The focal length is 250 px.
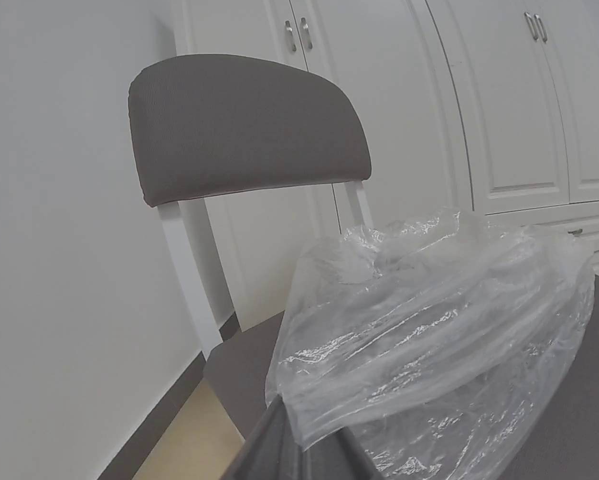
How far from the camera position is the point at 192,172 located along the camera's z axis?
25.4cm

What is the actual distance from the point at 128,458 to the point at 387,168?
3.484ft

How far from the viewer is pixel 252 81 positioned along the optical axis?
0.31 metres

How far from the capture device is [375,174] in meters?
0.66

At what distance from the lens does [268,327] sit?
275mm

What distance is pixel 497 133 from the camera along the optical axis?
57.7 cm

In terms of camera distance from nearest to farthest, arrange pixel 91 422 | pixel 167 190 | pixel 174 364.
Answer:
pixel 167 190, pixel 91 422, pixel 174 364

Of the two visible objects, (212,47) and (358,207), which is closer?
(358,207)

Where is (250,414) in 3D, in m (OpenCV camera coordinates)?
(-0.037, 0.130, 0.156)

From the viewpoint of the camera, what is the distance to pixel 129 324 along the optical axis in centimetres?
59.8

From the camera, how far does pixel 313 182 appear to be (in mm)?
388

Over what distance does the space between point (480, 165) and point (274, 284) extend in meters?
0.72

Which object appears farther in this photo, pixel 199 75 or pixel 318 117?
pixel 318 117

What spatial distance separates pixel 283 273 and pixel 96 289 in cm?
53.5

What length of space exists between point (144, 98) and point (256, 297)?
0.66m

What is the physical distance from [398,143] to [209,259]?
69.6 cm

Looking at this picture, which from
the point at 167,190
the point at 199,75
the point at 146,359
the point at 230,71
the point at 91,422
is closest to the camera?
the point at 167,190

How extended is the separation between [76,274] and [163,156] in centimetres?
49.4

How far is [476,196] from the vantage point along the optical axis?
0.62 m

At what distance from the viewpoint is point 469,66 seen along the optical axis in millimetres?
551

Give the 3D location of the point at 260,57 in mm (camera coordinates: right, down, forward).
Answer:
(-113, -540, 642)

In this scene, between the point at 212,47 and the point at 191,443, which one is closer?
the point at 191,443

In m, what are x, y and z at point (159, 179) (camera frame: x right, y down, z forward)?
(-0.144, -0.066, 0.236)
